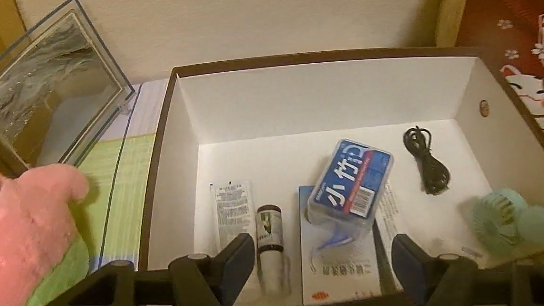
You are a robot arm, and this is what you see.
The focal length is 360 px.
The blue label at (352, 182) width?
4.9 centimetres.

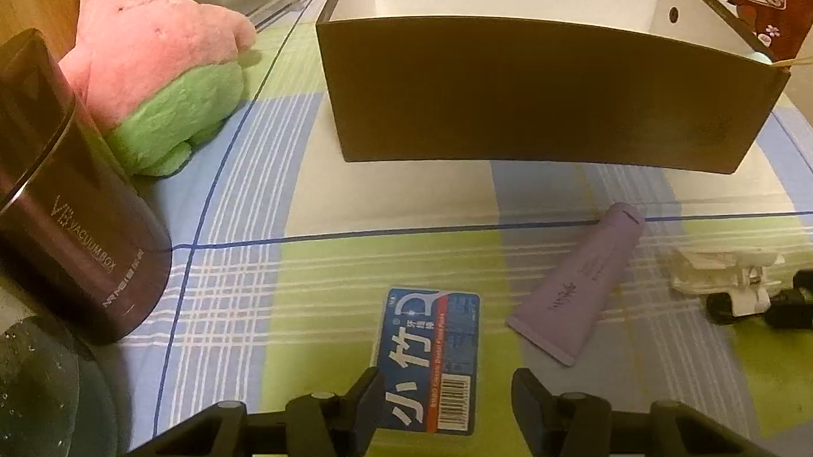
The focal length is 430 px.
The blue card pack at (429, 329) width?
4.8 centimetres.

